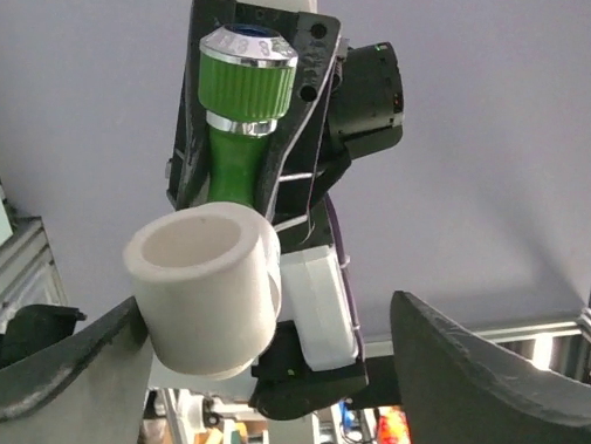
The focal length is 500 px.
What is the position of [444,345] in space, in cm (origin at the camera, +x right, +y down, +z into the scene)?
(3.0, 2.5, 10.1)

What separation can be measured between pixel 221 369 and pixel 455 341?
2.24 inches

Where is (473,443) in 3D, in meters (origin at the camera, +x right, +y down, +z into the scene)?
(0.030, 0.037, 0.083)

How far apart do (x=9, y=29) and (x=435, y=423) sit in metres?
0.78

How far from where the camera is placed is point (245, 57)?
0.19m

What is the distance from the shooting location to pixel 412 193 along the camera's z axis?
0.81 m

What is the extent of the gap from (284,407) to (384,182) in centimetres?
39.8

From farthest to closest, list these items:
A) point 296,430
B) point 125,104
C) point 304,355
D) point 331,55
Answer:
point 296,430
point 125,104
point 304,355
point 331,55

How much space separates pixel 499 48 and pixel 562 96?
0.427 feet

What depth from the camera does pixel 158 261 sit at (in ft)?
0.41

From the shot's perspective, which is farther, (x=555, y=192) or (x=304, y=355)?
(x=555, y=192)

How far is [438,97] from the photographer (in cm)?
75.2

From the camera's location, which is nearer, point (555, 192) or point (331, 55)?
point (331, 55)

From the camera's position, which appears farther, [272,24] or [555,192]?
[555,192]

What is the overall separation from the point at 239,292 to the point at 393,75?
0.834 ft

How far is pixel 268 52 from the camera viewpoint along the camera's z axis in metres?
0.20

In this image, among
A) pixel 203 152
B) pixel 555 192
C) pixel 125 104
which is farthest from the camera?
pixel 555 192

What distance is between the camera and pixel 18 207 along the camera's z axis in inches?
30.63

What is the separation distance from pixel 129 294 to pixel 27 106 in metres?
0.34

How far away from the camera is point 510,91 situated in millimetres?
758

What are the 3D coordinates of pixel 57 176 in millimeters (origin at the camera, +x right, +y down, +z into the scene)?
(-366, -70, 766)

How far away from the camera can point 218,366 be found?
12.3cm

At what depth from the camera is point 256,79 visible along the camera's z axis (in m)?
0.19
